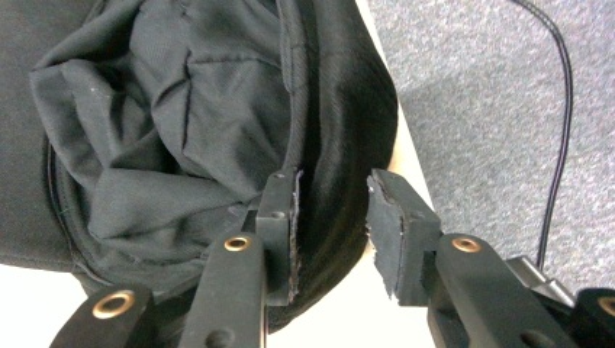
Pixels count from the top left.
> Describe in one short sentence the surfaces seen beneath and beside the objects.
The dark fabric lies on a pale, smooth surface, with a speckled grey carpet-like surface beside it.
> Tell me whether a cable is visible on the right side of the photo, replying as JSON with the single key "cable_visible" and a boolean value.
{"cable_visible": true}
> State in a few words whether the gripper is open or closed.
It is open.
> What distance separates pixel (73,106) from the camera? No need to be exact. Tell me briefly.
Looks like 188 millimeters.
